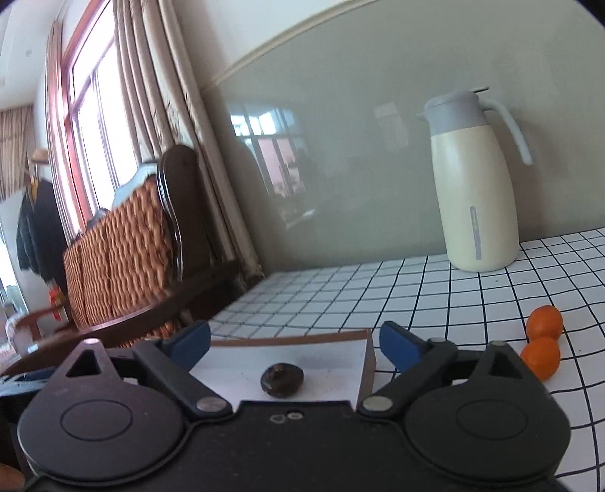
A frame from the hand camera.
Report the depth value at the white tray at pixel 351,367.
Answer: 275 millimeters.
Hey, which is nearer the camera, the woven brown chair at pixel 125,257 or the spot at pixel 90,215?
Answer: The woven brown chair at pixel 125,257.
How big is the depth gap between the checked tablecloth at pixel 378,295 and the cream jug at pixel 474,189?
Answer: 91 millimeters.
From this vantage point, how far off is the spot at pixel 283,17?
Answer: 510 millimeters.
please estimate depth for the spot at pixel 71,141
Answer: 1462 millimeters.
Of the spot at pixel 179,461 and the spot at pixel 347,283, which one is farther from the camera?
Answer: The spot at pixel 347,283.
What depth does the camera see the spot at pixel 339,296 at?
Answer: 471 millimeters.
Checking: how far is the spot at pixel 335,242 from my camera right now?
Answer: 641 millimeters.
